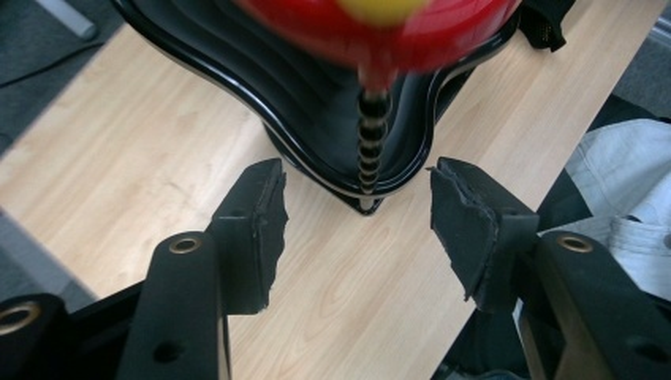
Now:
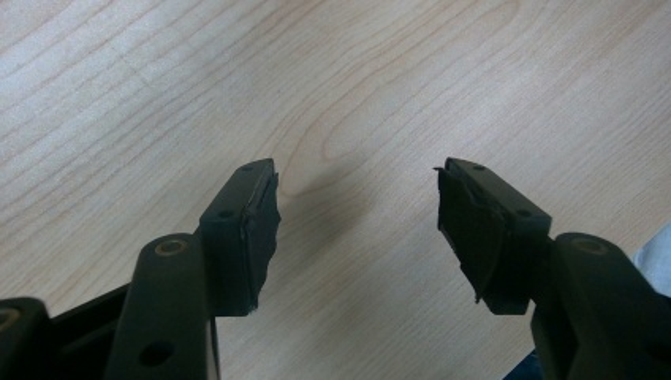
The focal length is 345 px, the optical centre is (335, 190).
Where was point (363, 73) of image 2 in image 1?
[338, 268]
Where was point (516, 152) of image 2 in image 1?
[404, 280]
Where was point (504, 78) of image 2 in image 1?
[390, 254]
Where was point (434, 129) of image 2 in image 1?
[369, 280]
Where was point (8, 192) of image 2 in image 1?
[237, 335]
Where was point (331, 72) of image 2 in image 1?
[328, 270]
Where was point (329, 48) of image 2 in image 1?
[325, 262]
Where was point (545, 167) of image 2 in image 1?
[418, 283]
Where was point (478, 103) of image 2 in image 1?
[383, 266]
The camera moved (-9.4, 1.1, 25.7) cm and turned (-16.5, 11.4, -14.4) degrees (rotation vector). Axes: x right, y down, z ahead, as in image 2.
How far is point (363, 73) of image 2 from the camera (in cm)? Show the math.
In image 1: (338, 268)
Lens distortion: small
Corrected for the turn = (338, 268) rotated by (16.5, -11.4, 14.4) degrees = (262, 158)
Shift in x = 262 − 363 = -101 px
Pixels from centre = 262 − 335 = -73 px
Depth = (focal length × move right − pixels from centre × move ahead) ÷ shift = (345 × (-9.4) − (-73) × 25.7) ÷ (-101) = (-3243 − (-1876.1)) ÷ (-101) = -1366.9 ÷ (-101) = 13.5 cm
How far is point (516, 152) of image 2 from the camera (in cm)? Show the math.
In image 1: (404, 280)
Lens distortion: small
Corrected for the turn = (404, 280) rotated by (16.5, -11.4, 14.4) degrees = (322, 184)
Shift in x = 322 − 516 = -194 px
Pixels from centre = 322 − 335 = -13 px
Depth = (focal length × move right − pixels from centre × move ahead) ÷ shift = (345 × (-9.4) − (-13) × 25.7) ÷ (-194) = (-3243 − (-334.1)) ÷ (-194) = -2908.9 ÷ (-194) = 15.0 cm
